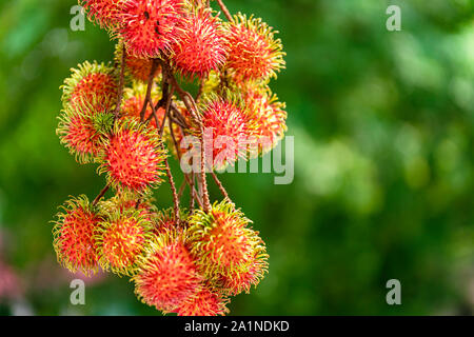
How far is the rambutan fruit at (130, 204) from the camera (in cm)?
102.2
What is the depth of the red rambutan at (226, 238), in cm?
99.3
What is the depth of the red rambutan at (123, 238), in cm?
99.8
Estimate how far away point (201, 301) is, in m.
1.01
